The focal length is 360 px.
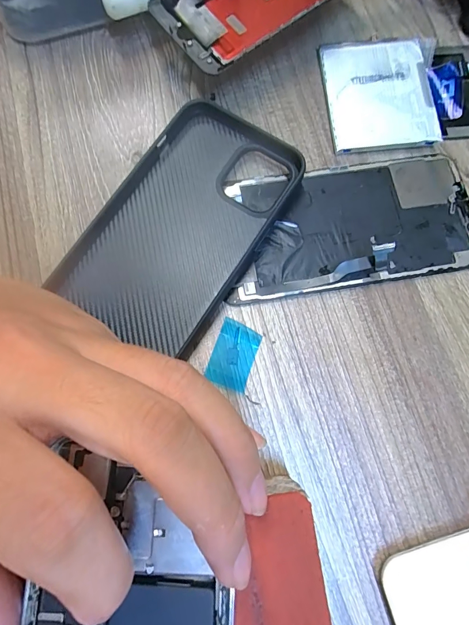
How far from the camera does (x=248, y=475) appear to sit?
0.12 m

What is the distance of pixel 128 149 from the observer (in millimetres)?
216

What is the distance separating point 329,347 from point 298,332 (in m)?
0.02

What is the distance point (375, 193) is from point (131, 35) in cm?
18.9

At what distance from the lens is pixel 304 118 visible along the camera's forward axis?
0.23 m

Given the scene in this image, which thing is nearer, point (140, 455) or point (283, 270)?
point (140, 455)

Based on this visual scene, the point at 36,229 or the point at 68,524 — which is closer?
the point at 68,524

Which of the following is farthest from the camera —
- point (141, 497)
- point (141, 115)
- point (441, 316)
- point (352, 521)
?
point (141, 115)

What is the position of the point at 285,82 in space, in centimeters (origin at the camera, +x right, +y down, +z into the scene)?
(3.3, -14.9, 22.9)

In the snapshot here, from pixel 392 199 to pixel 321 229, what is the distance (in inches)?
1.94

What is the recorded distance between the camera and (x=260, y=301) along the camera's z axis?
19.6cm

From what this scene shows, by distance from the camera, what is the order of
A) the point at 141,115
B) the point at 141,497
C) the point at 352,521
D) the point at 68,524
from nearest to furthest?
the point at 68,524 → the point at 141,497 → the point at 352,521 → the point at 141,115

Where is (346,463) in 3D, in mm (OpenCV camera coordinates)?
(57, 77, 180)

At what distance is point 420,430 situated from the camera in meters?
0.18

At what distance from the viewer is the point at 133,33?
23.2 centimetres

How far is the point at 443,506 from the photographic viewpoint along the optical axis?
176 mm

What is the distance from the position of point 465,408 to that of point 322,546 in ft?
0.33

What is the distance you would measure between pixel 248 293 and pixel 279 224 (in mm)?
45

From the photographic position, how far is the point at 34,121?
217mm

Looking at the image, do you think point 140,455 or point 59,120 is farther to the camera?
point 59,120

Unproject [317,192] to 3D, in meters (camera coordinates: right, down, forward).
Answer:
(0.049, -0.072, 0.212)

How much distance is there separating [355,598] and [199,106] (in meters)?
0.27

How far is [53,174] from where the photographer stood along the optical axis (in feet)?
0.69
